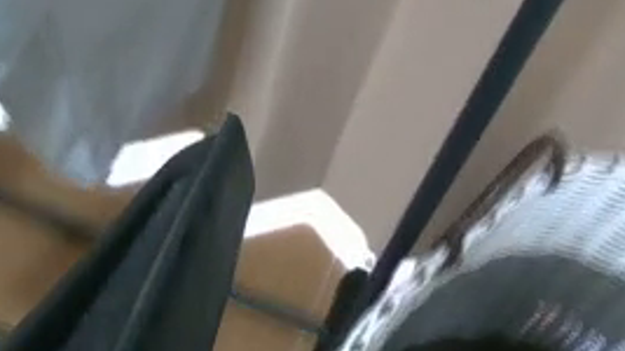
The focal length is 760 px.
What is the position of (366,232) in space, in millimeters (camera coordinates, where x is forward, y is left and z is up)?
(1085, -80, -82)

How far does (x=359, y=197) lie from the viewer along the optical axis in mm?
1062

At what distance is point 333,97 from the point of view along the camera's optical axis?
3.194ft

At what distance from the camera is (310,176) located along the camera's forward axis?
1.06 m

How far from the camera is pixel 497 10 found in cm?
78.1

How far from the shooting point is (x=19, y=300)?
88.6 centimetres

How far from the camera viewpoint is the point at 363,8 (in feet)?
2.78

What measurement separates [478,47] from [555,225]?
247 millimetres

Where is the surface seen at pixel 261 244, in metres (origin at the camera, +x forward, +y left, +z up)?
(0.988, 0.058, -0.088)

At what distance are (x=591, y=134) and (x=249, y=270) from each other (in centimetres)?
44.3

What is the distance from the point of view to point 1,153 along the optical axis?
3.192 feet

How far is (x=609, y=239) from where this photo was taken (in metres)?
0.69

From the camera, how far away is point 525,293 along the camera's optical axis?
76.9cm

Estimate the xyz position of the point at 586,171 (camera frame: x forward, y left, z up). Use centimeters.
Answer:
(59.7, -22.4, 0.3)
